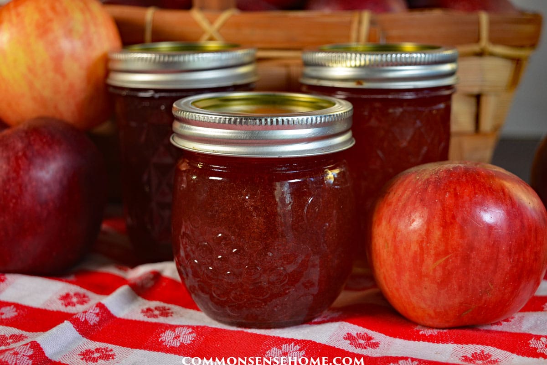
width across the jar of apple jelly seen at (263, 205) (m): 0.07
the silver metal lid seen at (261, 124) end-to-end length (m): 0.07
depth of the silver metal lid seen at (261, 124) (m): 0.37
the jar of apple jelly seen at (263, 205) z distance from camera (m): 0.38
